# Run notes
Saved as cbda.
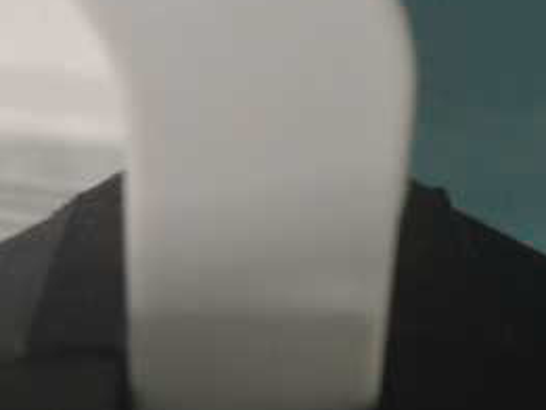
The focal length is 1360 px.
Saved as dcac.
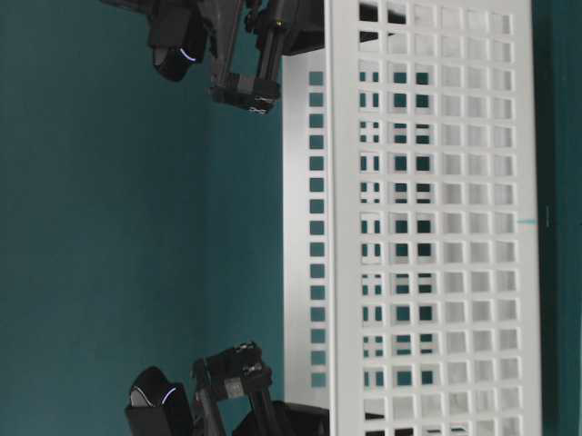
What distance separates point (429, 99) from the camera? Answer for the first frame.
0.225 meters from the camera.

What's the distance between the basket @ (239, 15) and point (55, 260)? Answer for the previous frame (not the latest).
It's about 0.034 meters.

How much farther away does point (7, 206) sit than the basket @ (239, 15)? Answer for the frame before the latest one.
0.142 meters more distance.

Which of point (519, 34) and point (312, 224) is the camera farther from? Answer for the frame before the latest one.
That would be point (519, 34).

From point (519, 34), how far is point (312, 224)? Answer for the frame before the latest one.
They're about 0.131 meters apart.

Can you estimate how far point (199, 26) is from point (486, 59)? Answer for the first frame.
Approximately 0.139 meters.

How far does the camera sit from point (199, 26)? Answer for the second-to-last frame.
Estimated at 0.086 meters.

